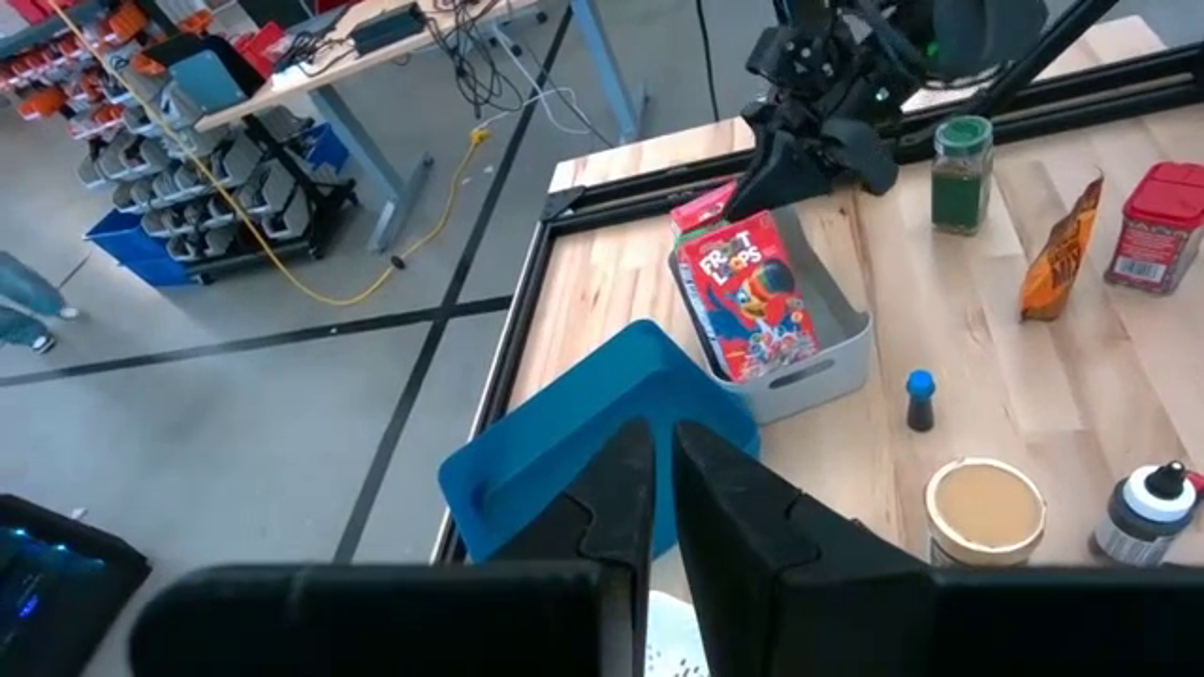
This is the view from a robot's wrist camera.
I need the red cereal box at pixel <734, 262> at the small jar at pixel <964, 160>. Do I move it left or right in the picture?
Right.
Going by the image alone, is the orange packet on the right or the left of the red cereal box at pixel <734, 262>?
Right.
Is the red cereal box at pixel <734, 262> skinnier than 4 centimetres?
No.
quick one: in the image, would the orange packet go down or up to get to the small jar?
Up.
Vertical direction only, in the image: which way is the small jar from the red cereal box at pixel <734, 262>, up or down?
Up.
